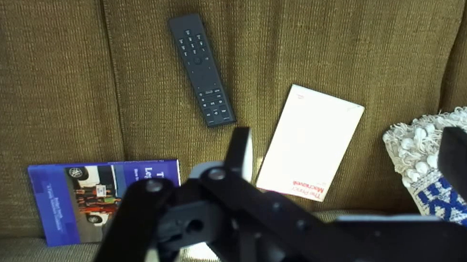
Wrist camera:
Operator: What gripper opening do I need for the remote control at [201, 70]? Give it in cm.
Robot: 4.4 cm
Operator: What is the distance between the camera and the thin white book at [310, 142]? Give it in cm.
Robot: 58.1 cm
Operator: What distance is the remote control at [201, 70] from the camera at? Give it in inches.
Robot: 20.2 in
